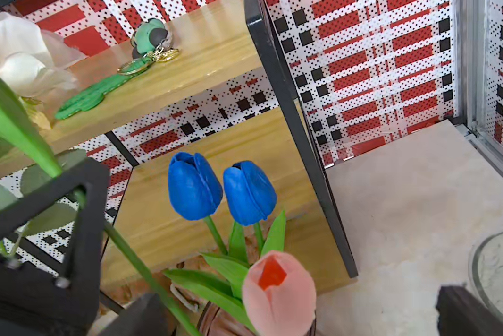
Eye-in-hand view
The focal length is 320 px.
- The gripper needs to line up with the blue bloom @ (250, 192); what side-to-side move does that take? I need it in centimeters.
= left: 3.5
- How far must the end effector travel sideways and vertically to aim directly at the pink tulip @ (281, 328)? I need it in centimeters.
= left: 0.8, down: 4.5
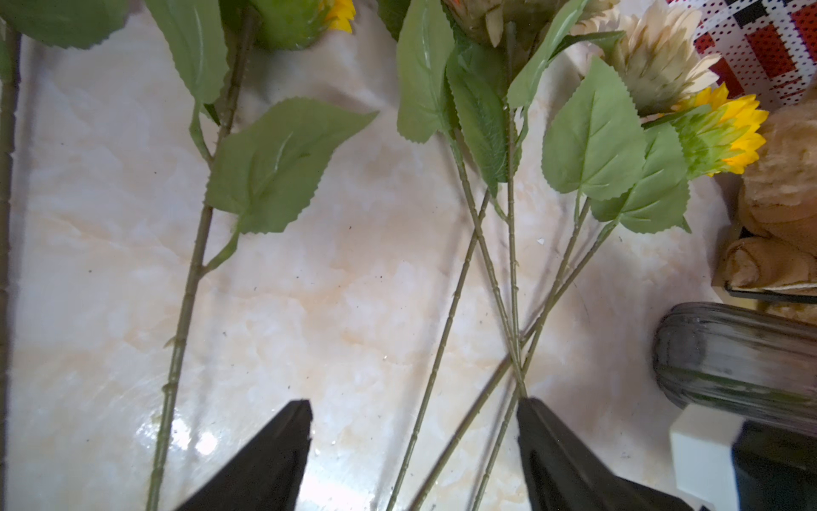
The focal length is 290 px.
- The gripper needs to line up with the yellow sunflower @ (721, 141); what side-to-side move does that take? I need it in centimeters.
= right: 25.7
